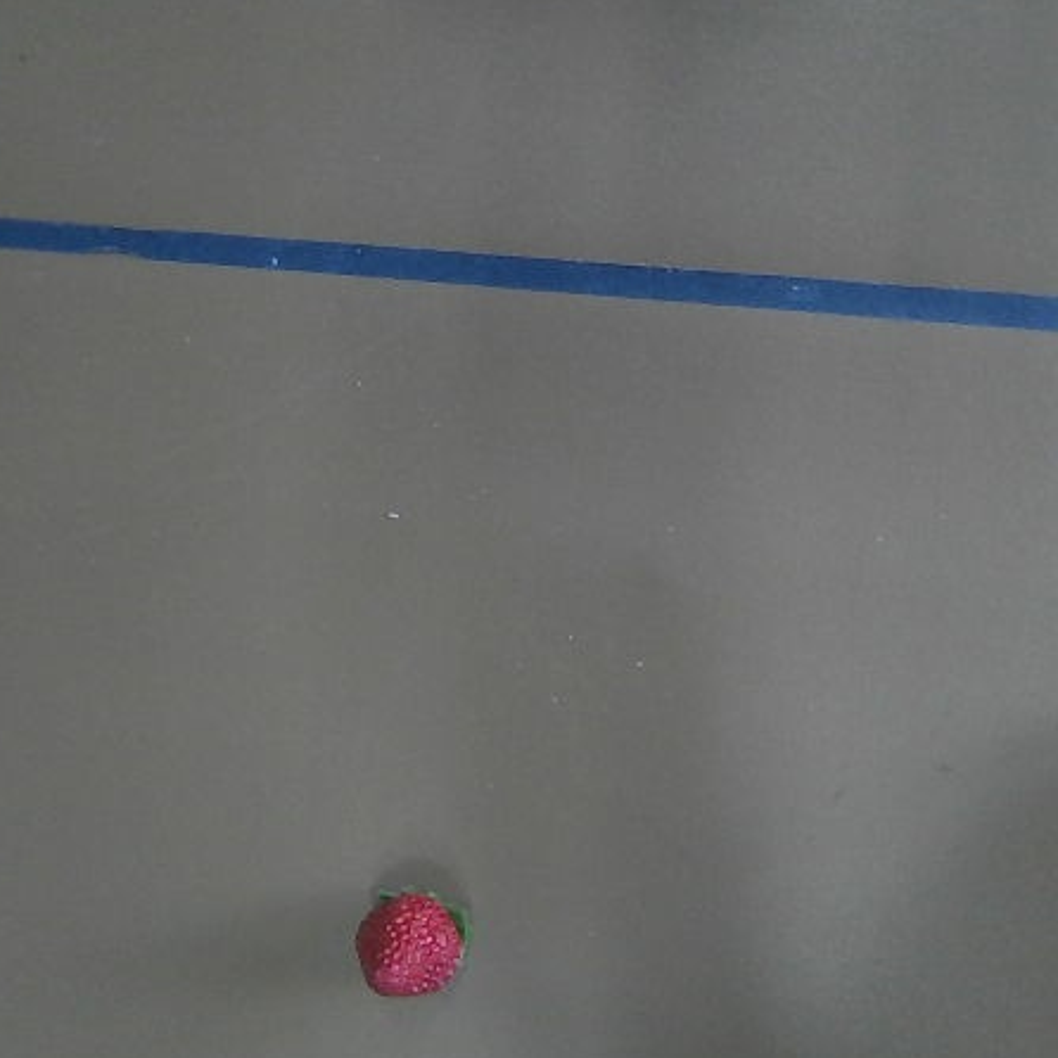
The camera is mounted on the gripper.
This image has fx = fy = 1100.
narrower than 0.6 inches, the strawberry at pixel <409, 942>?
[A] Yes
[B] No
B
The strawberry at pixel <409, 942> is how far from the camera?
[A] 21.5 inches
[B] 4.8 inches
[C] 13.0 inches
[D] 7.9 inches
C
